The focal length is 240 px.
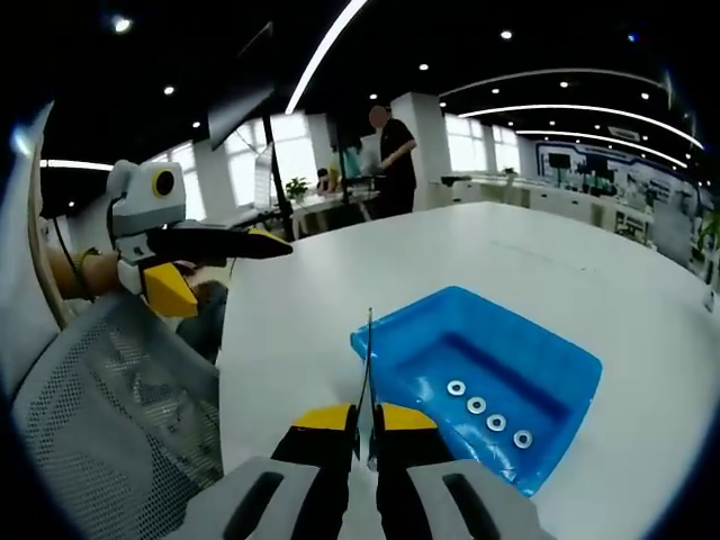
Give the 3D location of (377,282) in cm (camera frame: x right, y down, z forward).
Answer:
(2.2, -0.9, 37.7)

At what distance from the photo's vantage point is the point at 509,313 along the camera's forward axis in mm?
170

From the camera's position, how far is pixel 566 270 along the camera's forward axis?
314mm

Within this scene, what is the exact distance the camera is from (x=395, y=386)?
14.1 centimetres

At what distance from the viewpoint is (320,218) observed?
9.534ft

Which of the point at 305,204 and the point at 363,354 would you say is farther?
the point at 305,204

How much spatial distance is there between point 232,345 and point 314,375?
0.14m

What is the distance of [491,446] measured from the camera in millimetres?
120

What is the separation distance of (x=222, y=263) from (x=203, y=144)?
4.33 metres

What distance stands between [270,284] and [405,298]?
268mm

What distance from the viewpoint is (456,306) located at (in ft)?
0.72

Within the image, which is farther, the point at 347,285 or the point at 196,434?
the point at 347,285

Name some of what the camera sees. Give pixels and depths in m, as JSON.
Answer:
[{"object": "container", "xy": [483, 371], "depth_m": 0.182}]

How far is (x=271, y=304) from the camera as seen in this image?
0.36 meters

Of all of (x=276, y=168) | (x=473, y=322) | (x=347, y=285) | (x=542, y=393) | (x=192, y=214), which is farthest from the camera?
(x=192, y=214)

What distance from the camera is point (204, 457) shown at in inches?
5.33

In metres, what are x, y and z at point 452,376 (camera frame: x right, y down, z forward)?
(0.078, 0.076, 0.187)

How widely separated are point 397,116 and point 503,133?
3499 millimetres
